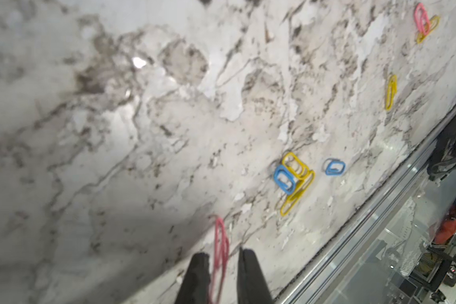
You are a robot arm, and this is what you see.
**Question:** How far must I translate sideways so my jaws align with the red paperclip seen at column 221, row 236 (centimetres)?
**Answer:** Right: 0.2 centimetres.

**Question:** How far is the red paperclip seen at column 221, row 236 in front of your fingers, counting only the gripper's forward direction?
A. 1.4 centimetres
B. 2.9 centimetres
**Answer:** A

